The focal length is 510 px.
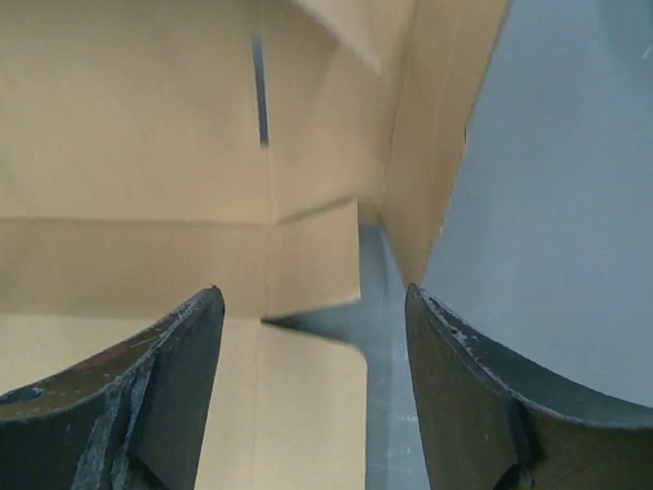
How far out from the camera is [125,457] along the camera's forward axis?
75 mm

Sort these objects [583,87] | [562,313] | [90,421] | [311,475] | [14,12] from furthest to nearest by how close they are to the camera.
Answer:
[583,87]
[562,313]
[311,475]
[14,12]
[90,421]

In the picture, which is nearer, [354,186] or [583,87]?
[354,186]

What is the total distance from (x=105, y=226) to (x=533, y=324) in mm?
258

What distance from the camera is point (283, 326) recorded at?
292 mm

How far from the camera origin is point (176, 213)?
11.47 inches

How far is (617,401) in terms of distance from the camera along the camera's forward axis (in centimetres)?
7.3

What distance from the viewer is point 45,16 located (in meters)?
0.196

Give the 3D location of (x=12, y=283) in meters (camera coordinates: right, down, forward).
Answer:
(-0.180, 0.022, 0.287)

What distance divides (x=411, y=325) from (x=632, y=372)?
22.3 centimetres

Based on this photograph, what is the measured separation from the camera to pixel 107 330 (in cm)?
28.5

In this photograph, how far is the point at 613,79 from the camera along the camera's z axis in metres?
0.327

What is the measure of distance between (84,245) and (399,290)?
0.186 m

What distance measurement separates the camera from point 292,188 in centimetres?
27.8

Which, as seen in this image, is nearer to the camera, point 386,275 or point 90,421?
point 90,421

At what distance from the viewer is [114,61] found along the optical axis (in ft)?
0.697

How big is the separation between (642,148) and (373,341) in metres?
0.212

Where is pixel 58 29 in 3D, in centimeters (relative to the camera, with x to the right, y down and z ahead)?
(-10.9, -8.8, 20.1)

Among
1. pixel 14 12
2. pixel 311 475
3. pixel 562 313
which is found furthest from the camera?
pixel 562 313

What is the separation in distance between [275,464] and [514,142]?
23.8 cm

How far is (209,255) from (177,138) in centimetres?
7.6

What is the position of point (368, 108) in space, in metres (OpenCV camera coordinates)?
(0.020, -0.065, 0.239)
